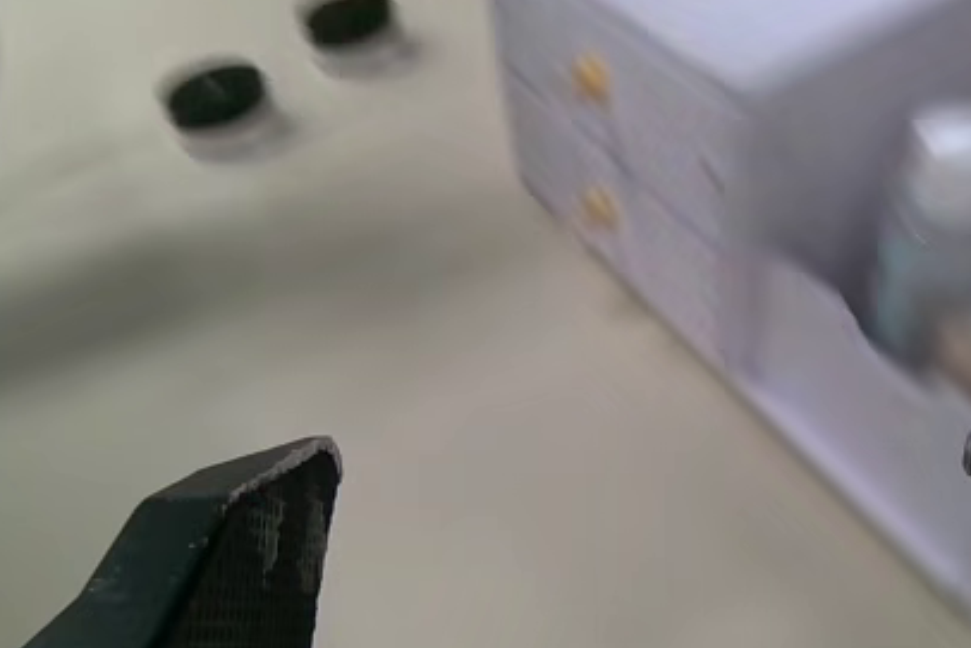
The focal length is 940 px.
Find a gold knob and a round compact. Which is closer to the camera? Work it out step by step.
Gold knob: pixel (589, 75), depth ≈ 33.1 cm
Round compact: pixel (350, 22), depth ≈ 52.8 cm
Depths: 33.1 < 52.8
Answer: gold knob
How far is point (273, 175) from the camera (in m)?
0.467
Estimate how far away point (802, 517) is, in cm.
30.8
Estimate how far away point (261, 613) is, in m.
0.077
